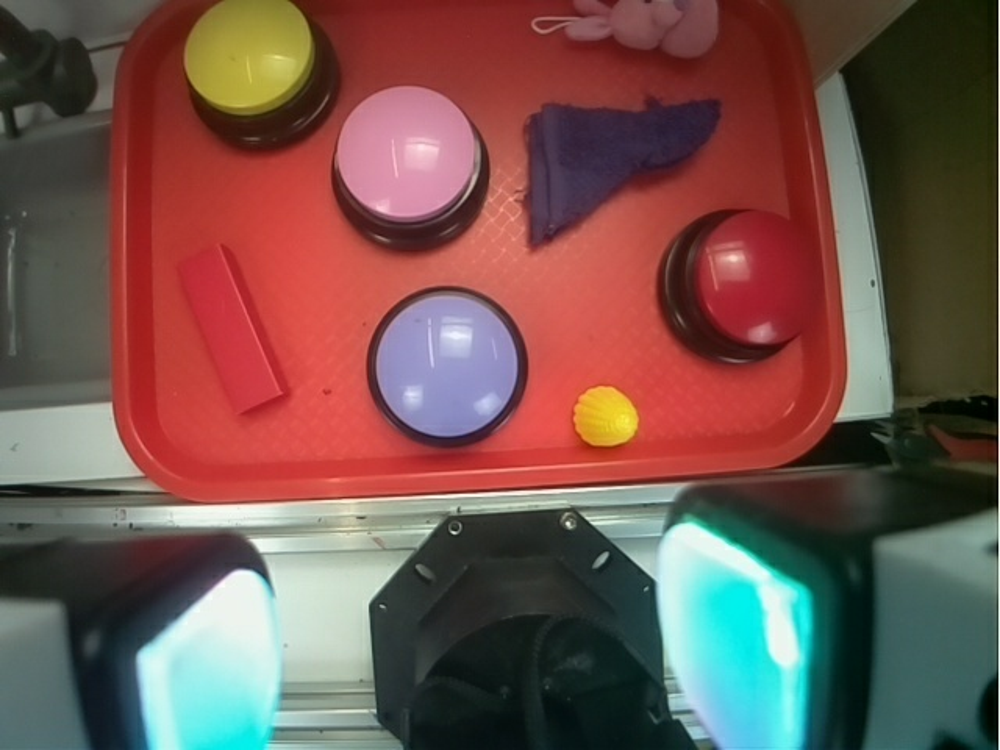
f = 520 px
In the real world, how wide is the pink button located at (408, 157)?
approx. 7.6 cm

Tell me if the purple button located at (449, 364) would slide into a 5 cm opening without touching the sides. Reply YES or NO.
NO

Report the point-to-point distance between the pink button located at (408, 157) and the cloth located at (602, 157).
approx. 10.6 cm

